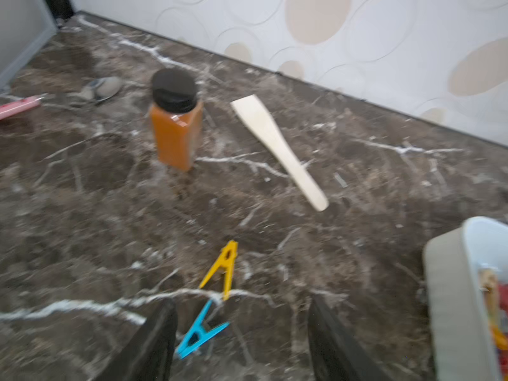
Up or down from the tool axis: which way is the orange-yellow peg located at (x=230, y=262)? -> down
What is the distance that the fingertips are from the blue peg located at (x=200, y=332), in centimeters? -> 13.5 centimeters
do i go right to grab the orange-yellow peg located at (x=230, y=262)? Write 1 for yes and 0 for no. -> 0
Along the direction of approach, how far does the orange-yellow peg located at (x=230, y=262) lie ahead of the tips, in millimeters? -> 115 millimeters
